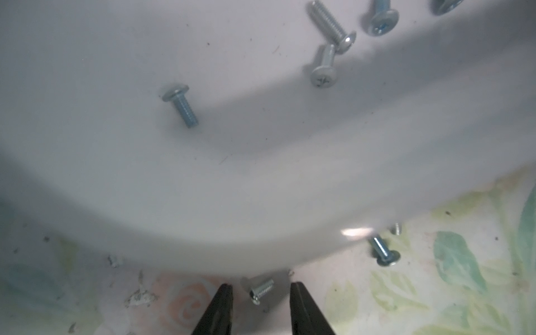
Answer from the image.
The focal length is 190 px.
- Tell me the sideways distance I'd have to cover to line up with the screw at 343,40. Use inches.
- Just about 1.5 in right.
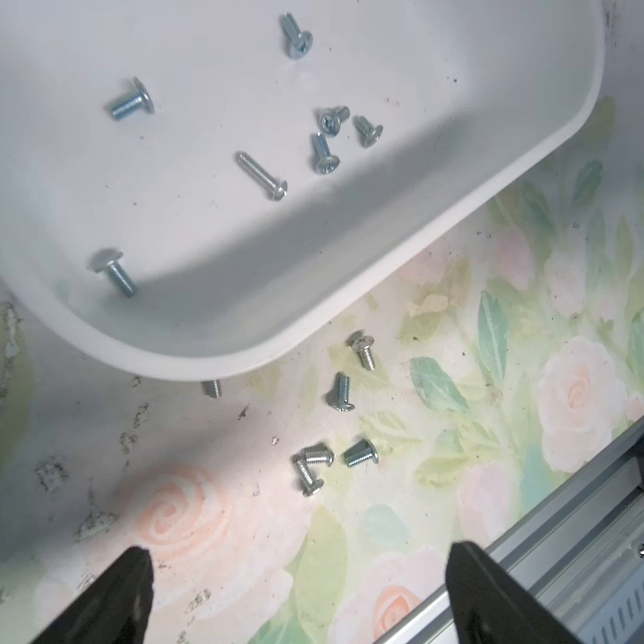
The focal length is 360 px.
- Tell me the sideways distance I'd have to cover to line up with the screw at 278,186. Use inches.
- Just about 0.4 in left.
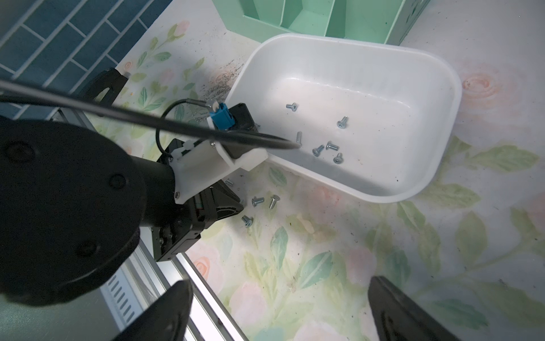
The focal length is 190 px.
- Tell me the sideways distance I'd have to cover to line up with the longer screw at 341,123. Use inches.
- Just about 3.6 in right.
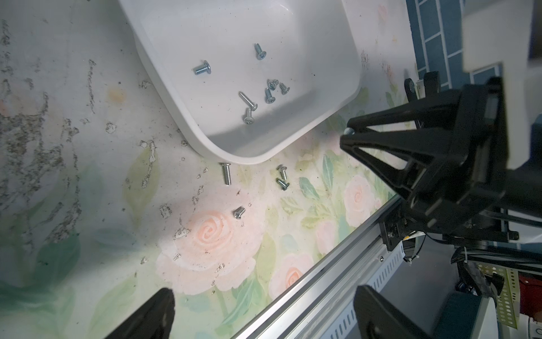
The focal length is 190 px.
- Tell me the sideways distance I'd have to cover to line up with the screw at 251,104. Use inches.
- Just about 0.7 in left.
